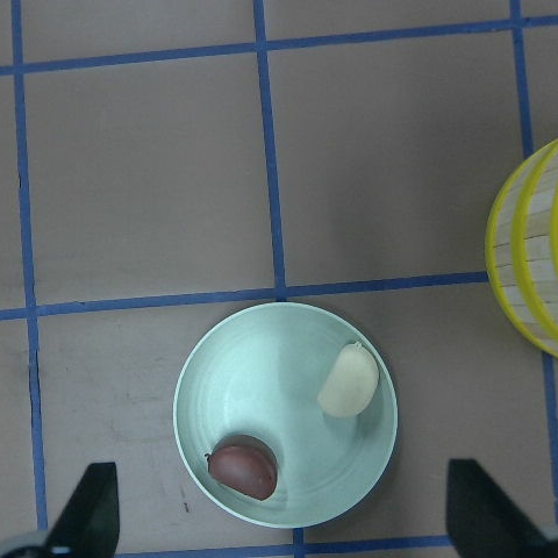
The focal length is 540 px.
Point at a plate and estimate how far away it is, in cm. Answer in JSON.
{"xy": [252, 377], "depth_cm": 50.8}
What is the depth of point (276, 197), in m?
0.517
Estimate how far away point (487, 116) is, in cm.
51.1
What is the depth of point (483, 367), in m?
0.501
